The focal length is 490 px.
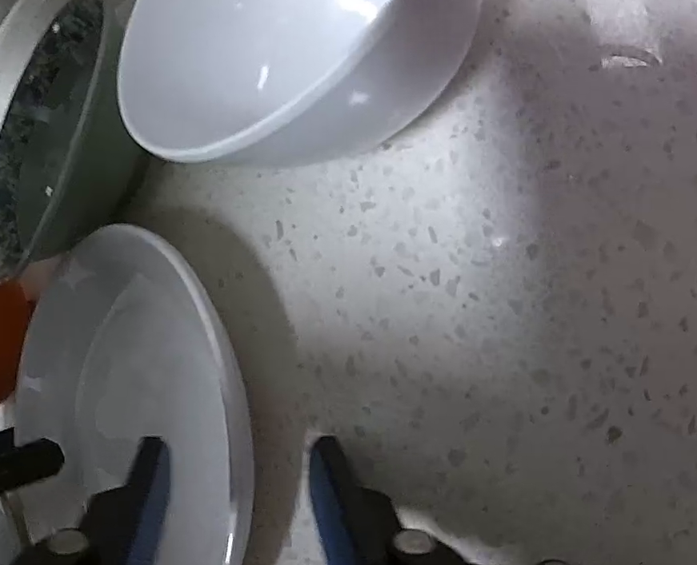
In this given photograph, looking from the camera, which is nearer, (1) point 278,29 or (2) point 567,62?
(2) point 567,62

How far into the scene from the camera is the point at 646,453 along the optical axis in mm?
85

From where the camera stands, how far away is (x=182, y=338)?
0.170 m

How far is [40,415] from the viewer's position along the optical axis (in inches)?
7.70

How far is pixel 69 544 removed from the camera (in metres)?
0.066

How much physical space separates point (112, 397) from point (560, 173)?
190mm

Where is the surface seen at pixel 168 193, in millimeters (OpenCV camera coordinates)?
(-74, -38, 195)

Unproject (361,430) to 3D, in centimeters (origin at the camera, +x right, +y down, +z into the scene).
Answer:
(0.4, 3.8, 12.6)

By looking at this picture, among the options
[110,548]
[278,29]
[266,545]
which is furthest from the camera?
[278,29]

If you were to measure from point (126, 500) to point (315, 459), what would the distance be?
4.6 cm

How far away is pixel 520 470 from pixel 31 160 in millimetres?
287

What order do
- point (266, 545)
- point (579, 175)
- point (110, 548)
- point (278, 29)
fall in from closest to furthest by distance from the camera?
point (110, 548) → point (579, 175) → point (266, 545) → point (278, 29)

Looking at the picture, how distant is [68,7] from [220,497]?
0.814ft

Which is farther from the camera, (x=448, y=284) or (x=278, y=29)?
(x=278, y=29)

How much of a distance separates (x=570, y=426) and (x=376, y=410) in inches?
1.99

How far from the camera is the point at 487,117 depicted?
4.72 inches

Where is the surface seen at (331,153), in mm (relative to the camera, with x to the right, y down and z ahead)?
(-3, -29, 109)

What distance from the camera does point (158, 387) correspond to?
0.175 meters

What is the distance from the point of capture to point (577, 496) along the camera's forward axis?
0.091m

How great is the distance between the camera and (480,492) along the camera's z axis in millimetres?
104

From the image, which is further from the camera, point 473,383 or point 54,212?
point 54,212

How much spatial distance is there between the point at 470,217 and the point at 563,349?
0.127 ft

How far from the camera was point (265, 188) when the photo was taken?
16.2cm
